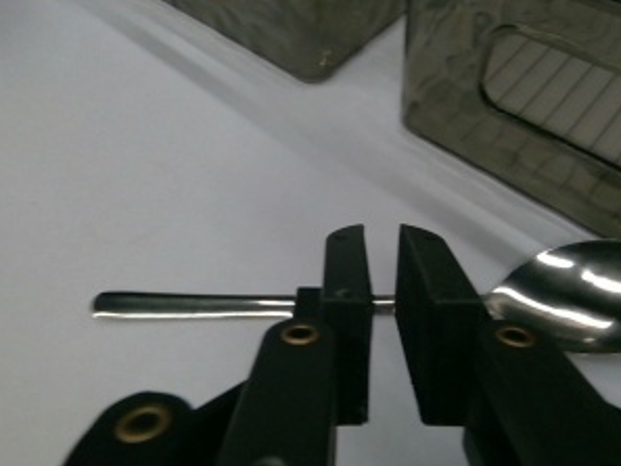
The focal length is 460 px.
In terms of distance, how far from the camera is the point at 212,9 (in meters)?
0.218

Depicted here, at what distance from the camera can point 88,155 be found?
199 millimetres

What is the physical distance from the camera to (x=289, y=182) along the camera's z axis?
17.8 centimetres

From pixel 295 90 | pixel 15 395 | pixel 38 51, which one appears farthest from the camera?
pixel 38 51

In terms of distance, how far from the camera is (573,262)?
13.2cm

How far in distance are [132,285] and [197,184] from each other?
4.6 cm

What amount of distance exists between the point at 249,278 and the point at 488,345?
0.105m

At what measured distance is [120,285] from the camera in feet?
0.538

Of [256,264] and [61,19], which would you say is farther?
[61,19]

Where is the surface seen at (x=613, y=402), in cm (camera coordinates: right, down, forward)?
(8.7, 4.9, 12.6)

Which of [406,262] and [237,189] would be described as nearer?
[406,262]

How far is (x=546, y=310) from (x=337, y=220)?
0.246 feet

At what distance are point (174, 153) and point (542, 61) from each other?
16.7 centimetres

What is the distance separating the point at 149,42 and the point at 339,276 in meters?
0.208

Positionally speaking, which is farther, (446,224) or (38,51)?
(38,51)

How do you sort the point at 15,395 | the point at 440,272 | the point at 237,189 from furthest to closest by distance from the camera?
the point at 237,189 > the point at 15,395 > the point at 440,272

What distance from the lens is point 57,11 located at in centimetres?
26.0

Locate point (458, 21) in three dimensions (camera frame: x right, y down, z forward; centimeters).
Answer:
(4.4, -6.3, 13.2)

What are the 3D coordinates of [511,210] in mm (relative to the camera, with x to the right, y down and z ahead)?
(73, -8, 161)

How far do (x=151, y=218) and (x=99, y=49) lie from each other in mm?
118

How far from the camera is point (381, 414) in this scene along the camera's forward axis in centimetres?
13.1

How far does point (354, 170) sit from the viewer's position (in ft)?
0.584

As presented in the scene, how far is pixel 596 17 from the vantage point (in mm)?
103
